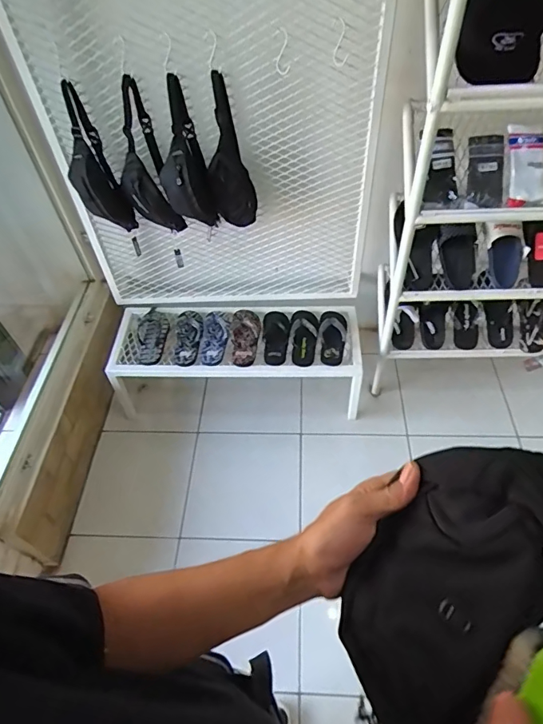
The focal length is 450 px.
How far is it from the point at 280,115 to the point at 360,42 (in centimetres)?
26.4

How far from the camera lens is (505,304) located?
61.95 inches

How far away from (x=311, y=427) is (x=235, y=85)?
1163mm

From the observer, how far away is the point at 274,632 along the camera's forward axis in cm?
131.7

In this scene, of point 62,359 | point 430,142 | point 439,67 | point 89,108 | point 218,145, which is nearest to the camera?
point 439,67

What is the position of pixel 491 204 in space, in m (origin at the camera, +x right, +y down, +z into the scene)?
(0.574, -0.412, 1.175)

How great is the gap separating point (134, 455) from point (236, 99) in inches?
48.59

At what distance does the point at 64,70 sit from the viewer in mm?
1160

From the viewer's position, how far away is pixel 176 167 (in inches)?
51.17

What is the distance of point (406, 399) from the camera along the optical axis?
1.861m

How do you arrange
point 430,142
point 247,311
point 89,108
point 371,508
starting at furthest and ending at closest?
point 247,311, point 89,108, point 430,142, point 371,508

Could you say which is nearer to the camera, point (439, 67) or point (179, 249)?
point (439, 67)

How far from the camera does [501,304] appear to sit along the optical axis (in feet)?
5.170

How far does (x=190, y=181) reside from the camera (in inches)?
52.87

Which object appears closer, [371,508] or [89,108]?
[371,508]

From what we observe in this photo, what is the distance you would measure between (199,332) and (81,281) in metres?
0.552

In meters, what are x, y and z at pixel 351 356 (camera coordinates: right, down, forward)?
(0.280, -0.018, 1.573)

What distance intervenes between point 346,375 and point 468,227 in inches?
23.48

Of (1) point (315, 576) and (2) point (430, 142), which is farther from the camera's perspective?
(2) point (430, 142)

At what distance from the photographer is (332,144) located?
4.209 feet

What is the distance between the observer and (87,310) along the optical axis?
1714 mm

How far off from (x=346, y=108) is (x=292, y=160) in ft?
0.692

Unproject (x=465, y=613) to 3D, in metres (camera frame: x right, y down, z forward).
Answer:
(0.134, 0.173, 0.311)
